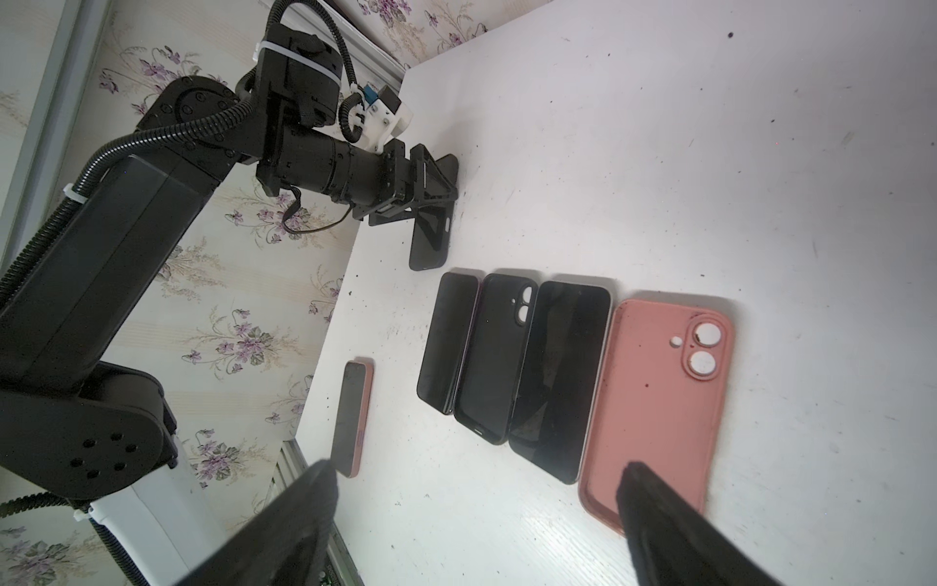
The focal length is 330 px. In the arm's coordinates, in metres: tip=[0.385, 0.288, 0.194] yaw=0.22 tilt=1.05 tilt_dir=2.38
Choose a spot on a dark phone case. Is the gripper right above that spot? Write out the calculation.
Dark phone case: pixel (499, 334)
Going straight down, the gripper lands at: (662, 439)
Offset right in the picture ≈ -0.132 m
Offset up in the picture ≈ 0.086 m
Picture right, in the arm's axes = (cos(yaw), sin(yaw)) = (cos(0.22), sin(0.22)) = (0.976, 0.218)
Picture up, in the arm's axes = (-sin(yaw), cos(yaw)) = (-0.218, 0.976)
Move = offset right * picture right + offset up * picture up = -0.132 * (0.976, 0.218) + 0.086 * (-0.218, 0.976) = (-0.148, 0.055) m
New position = tip + move = (0.385, 0.288) + (-0.148, 0.055) = (0.237, 0.343) m
Distance to move = sqrt((-0.148)^2 + 0.055^2) = 0.158 m
Lined up (within 0.02 m)? 0.158 >= 0.02, so no
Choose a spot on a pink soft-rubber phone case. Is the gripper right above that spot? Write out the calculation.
Pink soft-rubber phone case: pixel (659, 404)
Going straight down, the gripper lands at: (662, 439)
Offset right in the picture ≈ 0.002 m
Offset up in the picture ≈ 0.021 m
Picture right, in the arm's axes = (cos(yaw), sin(yaw)) = (cos(0.22), sin(0.22)) = (0.976, 0.218)
Picture up, in the arm's axes = (-sin(yaw), cos(yaw)) = (-0.218, 0.976)
Move = offset right * picture right + offset up * picture up = 0.002 * (0.976, 0.218) + 0.021 * (-0.218, 0.976) = (-0.003, 0.021) m
New position = tip + move = (0.385, 0.288) + (-0.003, 0.021) = (0.382, 0.309) m
Distance to move = sqrt((-0.003)^2 + 0.021^2) = 0.021 m
Lined up (within 0.02 m)? 0.021 >= 0.02, so no
